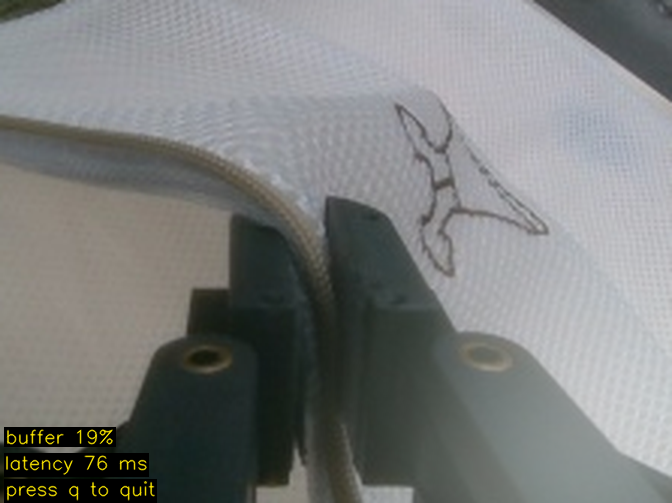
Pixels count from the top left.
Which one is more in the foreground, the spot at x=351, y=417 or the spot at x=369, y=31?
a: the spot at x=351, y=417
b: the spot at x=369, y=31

a: the spot at x=351, y=417

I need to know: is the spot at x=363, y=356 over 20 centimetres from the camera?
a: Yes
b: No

b: No

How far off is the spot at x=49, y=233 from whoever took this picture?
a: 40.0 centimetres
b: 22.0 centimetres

b: 22.0 centimetres

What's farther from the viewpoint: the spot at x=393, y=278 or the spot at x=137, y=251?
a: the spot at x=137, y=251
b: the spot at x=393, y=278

a: the spot at x=137, y=251

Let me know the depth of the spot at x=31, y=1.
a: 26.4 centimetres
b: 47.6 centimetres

a: 26.4 centimetres

